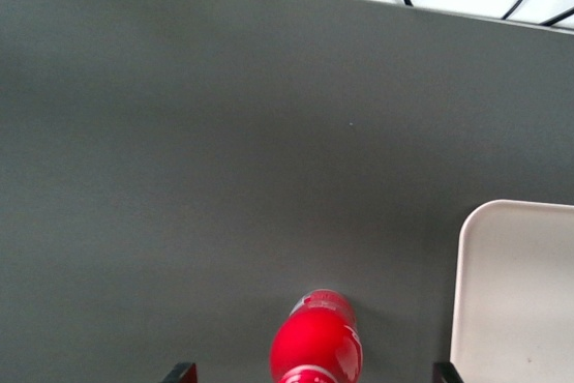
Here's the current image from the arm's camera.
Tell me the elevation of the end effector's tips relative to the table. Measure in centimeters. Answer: 17.5
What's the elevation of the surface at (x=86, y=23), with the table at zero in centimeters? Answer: 0.0
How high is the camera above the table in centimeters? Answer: 33.2
